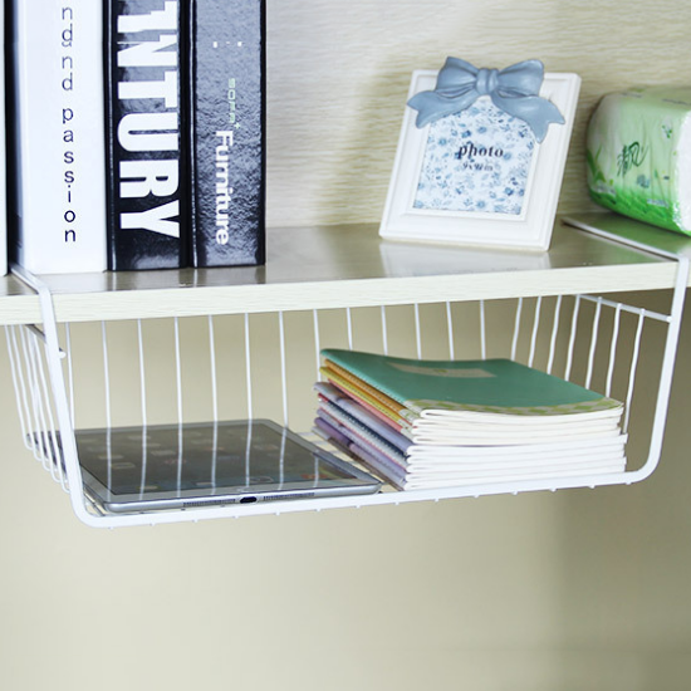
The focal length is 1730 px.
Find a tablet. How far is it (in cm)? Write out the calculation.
Location: (210, 465)
Opposite edges: (79, 462), (378, 483)
Size in the image = sqrt((378 - 79)**2 + (483 - 462)**2) = 300 px
Real size ~ 19.0 cm
Depth = focal length * real size / size in the image = 1730 * 19.0 / 300 = 109.6 cm
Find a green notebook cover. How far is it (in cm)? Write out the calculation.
Location: (470, 386)
Opposite edges: (322, 353), (621, 406)
Size in the image = sqrt((621 - 322)**2 + (406 - 353)**2) = 304 px
Real size ~ 20.0 cm
Depth = focal length * real size / size in the image = 1730 * 20.0 / 304 = 113.8 cm
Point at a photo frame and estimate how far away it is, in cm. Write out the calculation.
Location: (480, 174)
Opposite edges: (382, 219), (571, 131)
Size in the image = sqrt((571 - 382)**2 + (219 - 131)**2) = 208 px
Real size ~ 13.8 cm
Depth = focal length * real size / size in the image = 1730 * 13.8 / 208 = 114.8 cm
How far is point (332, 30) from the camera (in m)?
1.193
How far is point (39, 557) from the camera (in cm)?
129.8
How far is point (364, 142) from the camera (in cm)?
122.2
